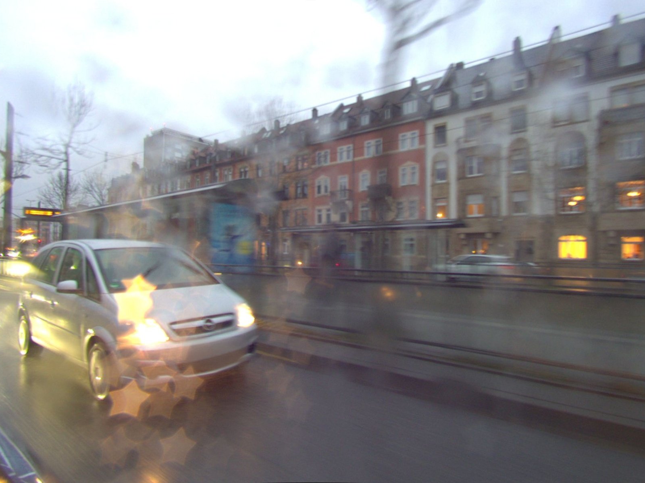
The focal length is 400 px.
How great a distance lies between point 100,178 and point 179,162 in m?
17.3

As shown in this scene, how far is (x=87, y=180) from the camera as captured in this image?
38.7 meters

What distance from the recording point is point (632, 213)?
2865 centimetres

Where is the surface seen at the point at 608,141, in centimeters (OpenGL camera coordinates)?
(2076, 709, -2964)

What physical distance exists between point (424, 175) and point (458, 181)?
13.1ft

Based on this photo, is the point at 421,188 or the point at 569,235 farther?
the point at 421,188

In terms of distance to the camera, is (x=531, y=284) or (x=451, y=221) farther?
(x=451, y=221)

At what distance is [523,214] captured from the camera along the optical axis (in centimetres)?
3426

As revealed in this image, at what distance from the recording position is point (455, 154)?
37.8m

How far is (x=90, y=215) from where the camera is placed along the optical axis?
45.4 feet

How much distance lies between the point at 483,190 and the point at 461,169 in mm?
2924

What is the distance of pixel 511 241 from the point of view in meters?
34.7

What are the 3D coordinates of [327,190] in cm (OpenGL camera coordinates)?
(66, 593, -4782)

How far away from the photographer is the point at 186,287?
5.28m

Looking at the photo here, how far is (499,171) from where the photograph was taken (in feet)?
115

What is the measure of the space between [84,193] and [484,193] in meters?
37.7

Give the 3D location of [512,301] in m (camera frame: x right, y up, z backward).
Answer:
(6.00, -1.85, -12.83)

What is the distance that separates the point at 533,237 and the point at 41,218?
112ft

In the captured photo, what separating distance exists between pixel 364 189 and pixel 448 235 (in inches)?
429

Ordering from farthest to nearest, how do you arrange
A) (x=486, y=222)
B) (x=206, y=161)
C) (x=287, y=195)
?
(x=206, y=161)
(x=486, y=222)
(x=287, y=195)

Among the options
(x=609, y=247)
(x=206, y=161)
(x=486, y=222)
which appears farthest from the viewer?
(x=206, y=161)

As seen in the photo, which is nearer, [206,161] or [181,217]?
[181,217]

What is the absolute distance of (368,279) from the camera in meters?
5.41
